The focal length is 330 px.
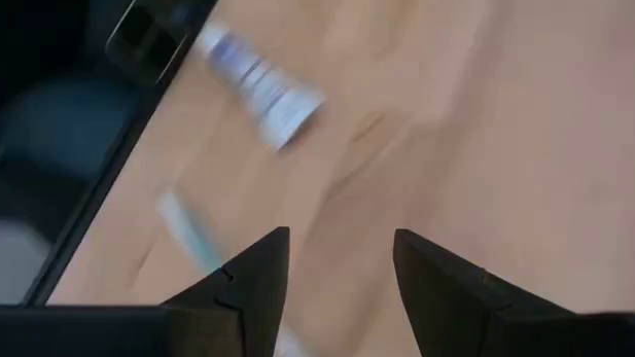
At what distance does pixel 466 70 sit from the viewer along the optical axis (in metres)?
0.20

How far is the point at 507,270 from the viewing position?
15.9 centimetres

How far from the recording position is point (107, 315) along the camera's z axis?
1.34 inches

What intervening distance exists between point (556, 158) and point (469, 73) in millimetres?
66

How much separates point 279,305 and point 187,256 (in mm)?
138

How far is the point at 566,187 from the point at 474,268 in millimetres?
124

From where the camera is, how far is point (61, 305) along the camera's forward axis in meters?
0.22

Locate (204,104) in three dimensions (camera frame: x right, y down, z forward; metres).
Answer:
(-0.080, -0.053, 0.238)

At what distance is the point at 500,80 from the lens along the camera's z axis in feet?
0.62

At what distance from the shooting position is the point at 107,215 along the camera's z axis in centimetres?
23.1

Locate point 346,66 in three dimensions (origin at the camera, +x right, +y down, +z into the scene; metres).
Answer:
(0.019, -0.072, 0.217)

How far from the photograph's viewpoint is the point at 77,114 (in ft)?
0.84

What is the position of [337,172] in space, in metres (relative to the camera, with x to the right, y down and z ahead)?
(0.011, -0.004, 0.197)

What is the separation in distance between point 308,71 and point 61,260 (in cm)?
21.4

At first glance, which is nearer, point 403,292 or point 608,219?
point 403,292

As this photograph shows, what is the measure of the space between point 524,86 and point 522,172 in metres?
0.05

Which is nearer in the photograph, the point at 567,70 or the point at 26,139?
the point at 567,70

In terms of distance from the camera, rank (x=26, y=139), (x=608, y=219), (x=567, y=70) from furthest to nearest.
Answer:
(x=26, y=139), (x=567, y=70), (x=608, y=219)

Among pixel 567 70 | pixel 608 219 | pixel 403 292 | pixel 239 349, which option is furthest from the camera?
pixel 567 70

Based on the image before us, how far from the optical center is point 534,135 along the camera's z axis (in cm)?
17.5

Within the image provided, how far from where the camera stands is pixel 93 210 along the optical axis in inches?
9.25

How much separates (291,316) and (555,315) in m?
0.14

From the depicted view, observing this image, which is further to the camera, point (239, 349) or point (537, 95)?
point (537, 95)
